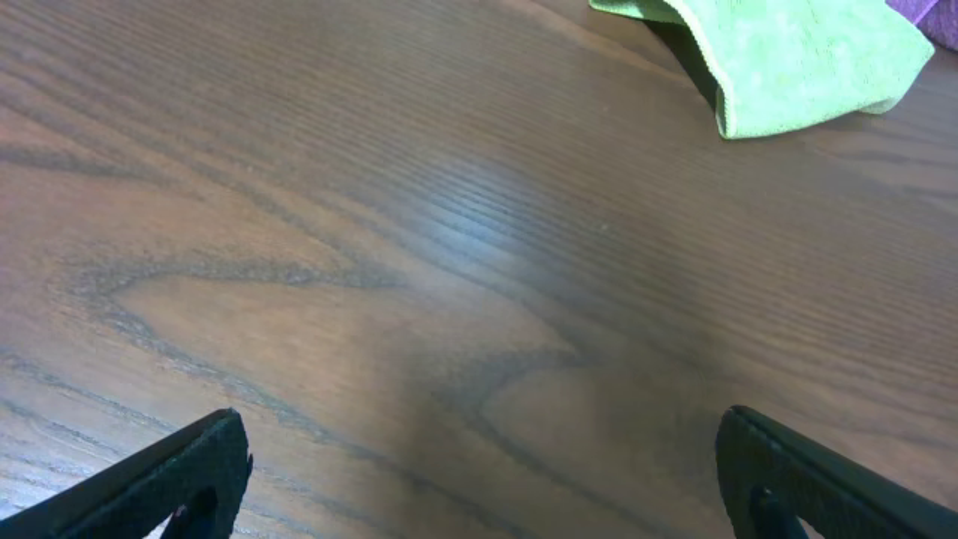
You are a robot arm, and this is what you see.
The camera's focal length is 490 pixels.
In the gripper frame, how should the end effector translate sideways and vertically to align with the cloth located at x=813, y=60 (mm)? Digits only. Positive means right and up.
[189, 65]

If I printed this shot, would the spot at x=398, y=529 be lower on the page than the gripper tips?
yes

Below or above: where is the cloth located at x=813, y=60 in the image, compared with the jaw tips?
above

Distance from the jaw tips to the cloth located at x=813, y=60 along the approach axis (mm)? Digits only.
225

